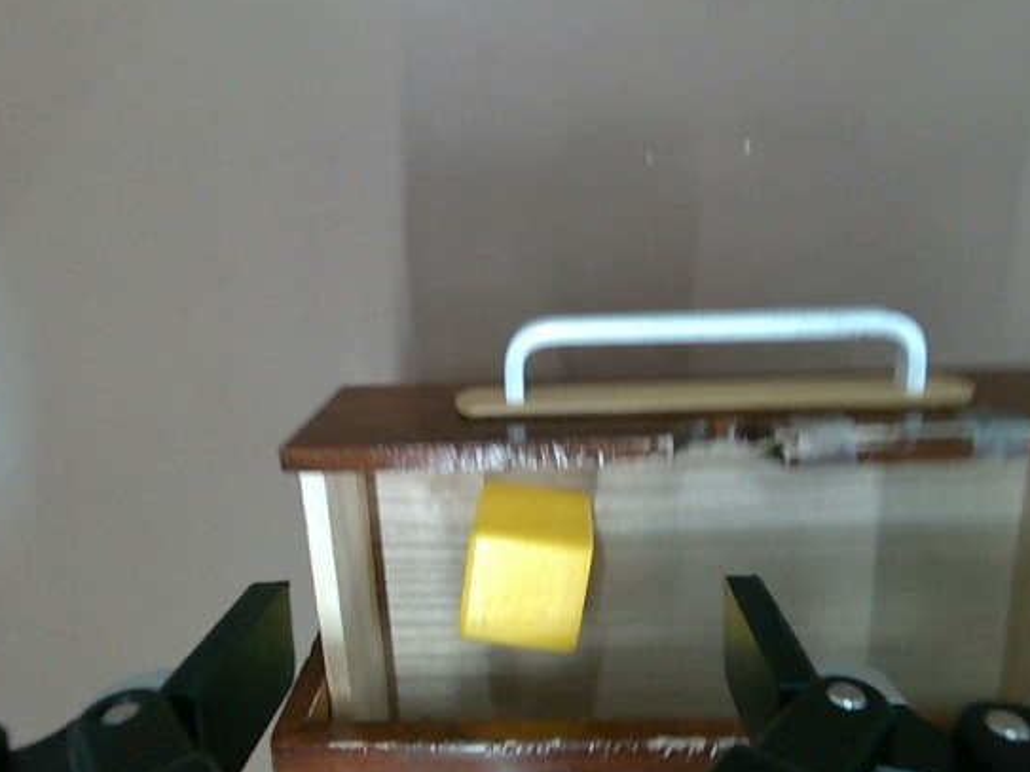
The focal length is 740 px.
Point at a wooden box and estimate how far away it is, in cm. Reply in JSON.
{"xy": [945, 558], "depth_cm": 33.9}
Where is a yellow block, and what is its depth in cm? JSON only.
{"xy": [533, 532], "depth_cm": 29.1}
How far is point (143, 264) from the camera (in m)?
0.422
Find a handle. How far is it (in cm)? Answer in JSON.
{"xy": [824, 323], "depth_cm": 28.1}
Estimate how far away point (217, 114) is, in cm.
40.1
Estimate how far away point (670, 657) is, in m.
0.353
